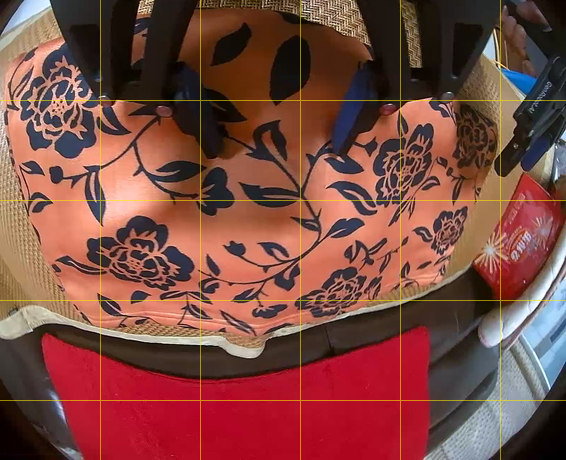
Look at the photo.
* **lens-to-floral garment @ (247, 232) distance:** 5 inches.
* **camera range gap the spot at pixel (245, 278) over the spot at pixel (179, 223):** 1 inch.
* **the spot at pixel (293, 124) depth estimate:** 4 inches.
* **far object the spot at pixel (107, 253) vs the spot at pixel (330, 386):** The spot at pixel (330, 386).
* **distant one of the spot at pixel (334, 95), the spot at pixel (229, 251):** The spot at pixel (229, 251).
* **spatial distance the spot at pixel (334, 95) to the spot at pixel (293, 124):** 1 inch.
